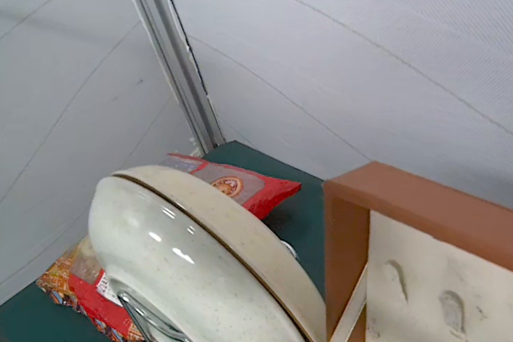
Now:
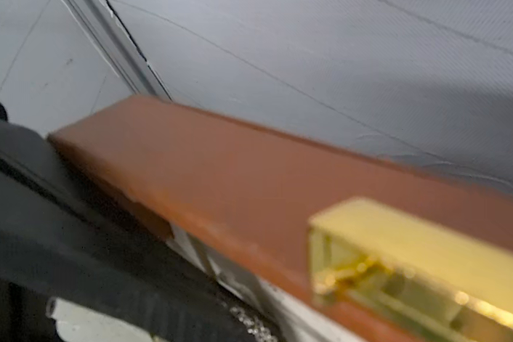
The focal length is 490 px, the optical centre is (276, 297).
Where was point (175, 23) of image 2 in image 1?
[252, 72]
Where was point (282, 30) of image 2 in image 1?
[360, 102]
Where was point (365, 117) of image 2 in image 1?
hidden
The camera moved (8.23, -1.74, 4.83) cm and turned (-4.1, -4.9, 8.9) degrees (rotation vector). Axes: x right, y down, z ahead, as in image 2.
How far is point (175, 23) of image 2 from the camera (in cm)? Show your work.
Match in image 1: (252, 72)
Lens distortion: small, but non-square pixels can throw off triangulation
Depth: about 49.6 cm
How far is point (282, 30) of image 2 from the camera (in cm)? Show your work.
Match in image 1: (360, 102)
Lens distortion: small, but non-square pixels can throw off triangulation
Depth: about 38.9 cm
